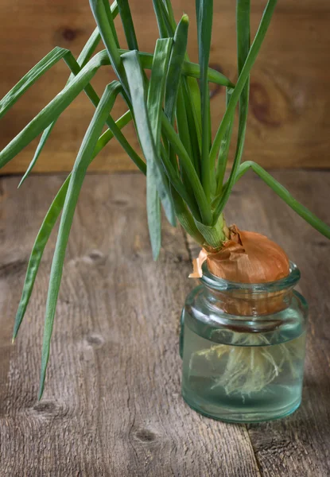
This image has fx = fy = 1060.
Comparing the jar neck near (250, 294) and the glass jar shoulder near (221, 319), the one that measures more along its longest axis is the glass jar shoulder.
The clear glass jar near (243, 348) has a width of 8.0cm.
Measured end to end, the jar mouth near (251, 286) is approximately 6.0cm.
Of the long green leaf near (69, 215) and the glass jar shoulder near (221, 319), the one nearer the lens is the long green leaf.
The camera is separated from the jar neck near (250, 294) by 65.7cm.
